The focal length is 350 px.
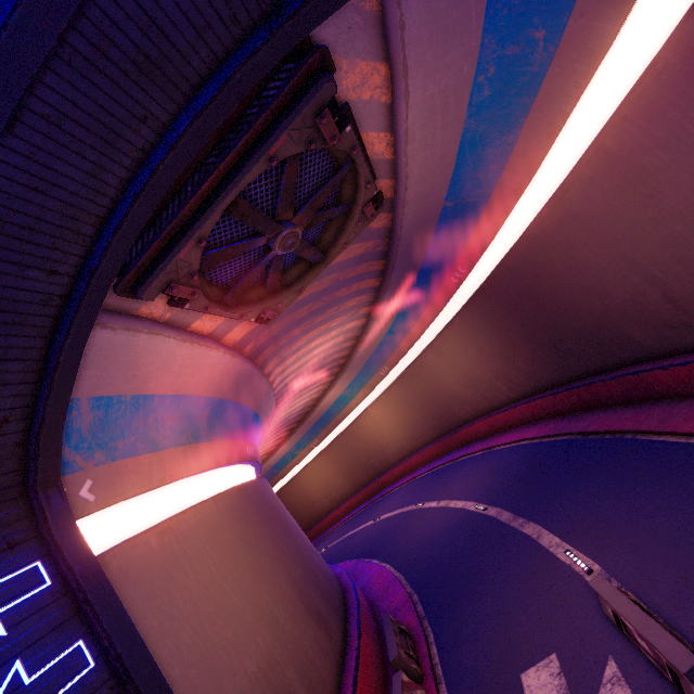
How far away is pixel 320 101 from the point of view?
20.1 ft

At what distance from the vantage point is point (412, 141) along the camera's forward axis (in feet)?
30.4

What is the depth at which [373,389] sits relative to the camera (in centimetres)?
3350

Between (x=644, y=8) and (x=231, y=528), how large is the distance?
15273mm

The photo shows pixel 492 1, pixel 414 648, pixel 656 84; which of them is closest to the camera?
pixel 492 1

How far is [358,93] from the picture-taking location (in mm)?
7840

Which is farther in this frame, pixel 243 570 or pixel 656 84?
pixel 243 570

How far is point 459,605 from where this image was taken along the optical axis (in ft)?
37.0

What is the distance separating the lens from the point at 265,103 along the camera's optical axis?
6160 millimetres

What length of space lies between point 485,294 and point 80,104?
16917 mm

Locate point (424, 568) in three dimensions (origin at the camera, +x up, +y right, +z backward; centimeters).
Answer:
(-975, 341, -1525)

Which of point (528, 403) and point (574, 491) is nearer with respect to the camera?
point (574, 491)

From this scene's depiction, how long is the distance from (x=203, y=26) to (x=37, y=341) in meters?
5.42

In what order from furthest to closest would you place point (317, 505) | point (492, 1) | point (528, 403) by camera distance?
point (317, 505) > point (528, 403) > point (492, 1)

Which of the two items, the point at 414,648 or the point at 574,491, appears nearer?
the point at 414,648

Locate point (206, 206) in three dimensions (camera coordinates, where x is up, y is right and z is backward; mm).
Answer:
(2596, -2596, -6414)

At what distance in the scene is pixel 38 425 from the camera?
5957 mm

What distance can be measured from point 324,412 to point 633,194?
106 ft

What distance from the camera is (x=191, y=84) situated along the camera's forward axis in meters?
5.18

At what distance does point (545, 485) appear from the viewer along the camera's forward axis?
1359 cm

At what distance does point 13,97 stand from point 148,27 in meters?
1.80

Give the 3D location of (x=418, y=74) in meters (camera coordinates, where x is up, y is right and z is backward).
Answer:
(5.77, 1.50, -7.34)

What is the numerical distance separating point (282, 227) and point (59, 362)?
5.25 m
